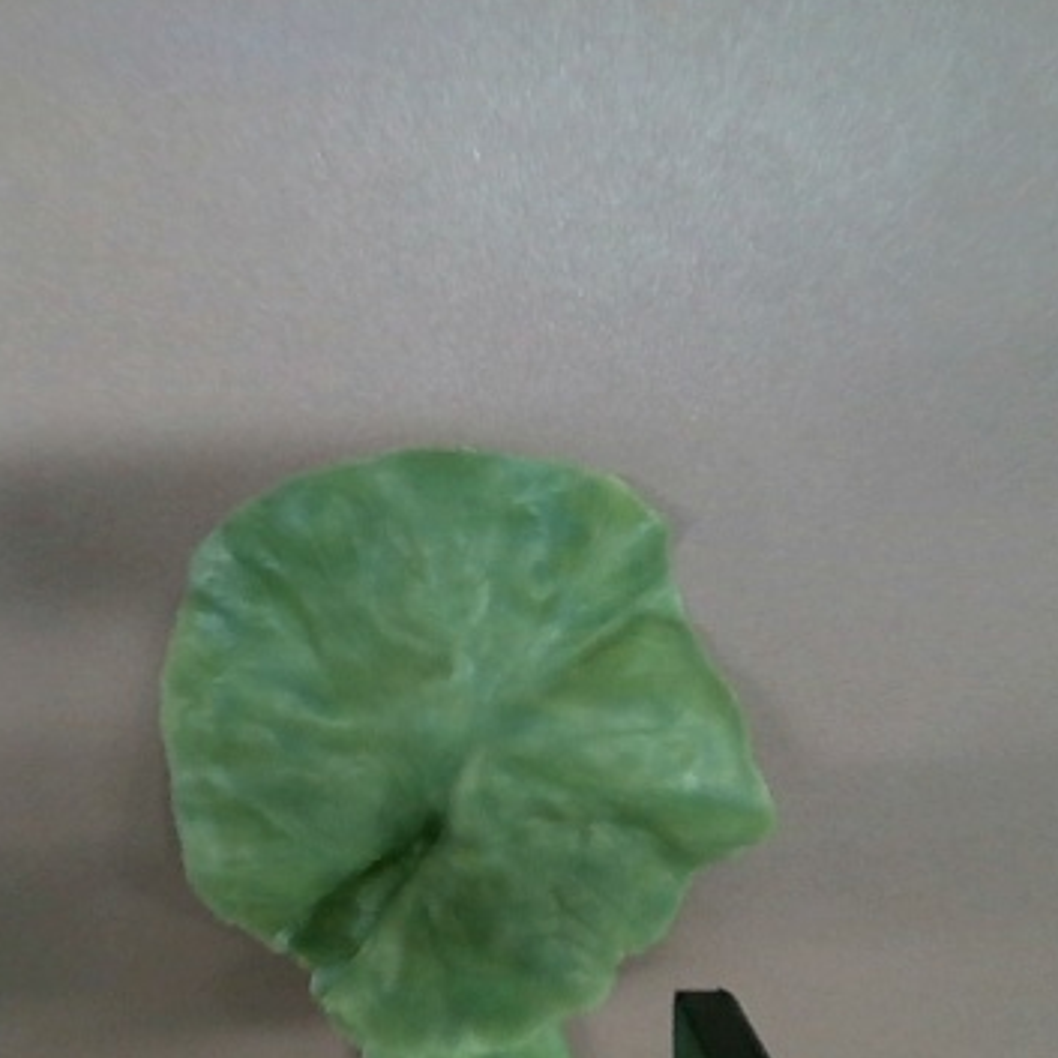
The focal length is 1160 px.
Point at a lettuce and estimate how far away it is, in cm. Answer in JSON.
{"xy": [448, 765], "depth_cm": 21.3}
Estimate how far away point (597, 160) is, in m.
0.20
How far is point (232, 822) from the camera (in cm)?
21.6
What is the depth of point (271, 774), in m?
0.21
